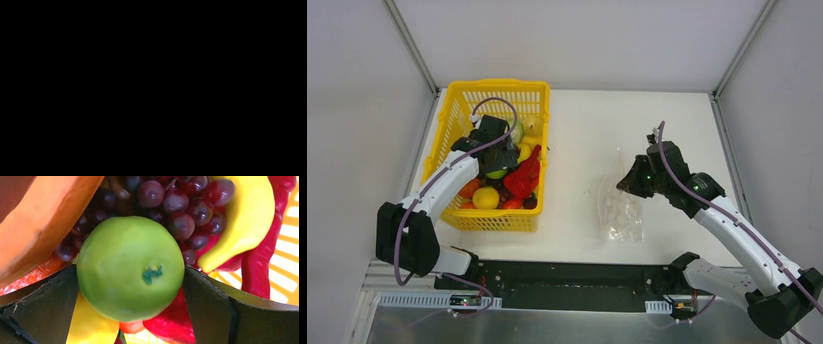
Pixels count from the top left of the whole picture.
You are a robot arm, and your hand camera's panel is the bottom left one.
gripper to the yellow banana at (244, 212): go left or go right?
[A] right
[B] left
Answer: [A]
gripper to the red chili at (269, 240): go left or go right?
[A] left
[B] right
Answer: [B]
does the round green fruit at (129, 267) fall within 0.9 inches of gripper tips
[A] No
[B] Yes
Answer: [A]
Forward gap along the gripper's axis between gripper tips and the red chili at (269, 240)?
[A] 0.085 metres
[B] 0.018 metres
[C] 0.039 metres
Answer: [B]
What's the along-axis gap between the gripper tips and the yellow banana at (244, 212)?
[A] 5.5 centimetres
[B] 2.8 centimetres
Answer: [B]
